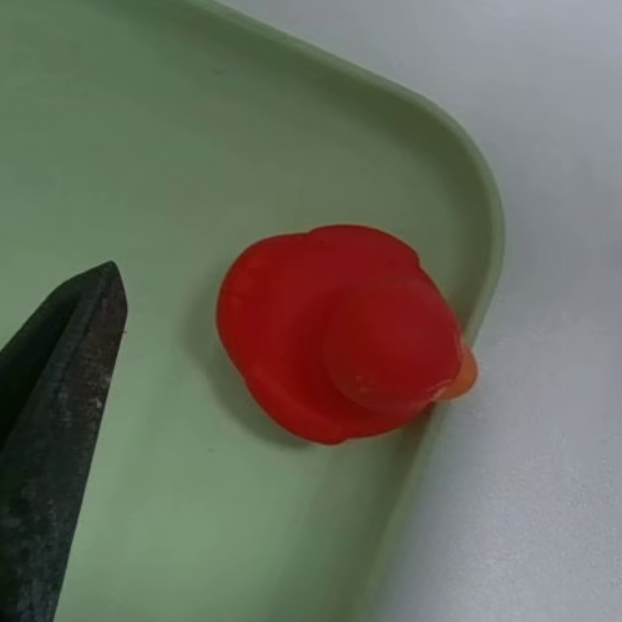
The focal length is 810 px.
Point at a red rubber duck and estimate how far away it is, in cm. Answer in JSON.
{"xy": [335, 315], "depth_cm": 15.6}
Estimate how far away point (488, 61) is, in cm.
20.1
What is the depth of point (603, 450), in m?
0.194
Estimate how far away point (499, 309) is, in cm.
19.4
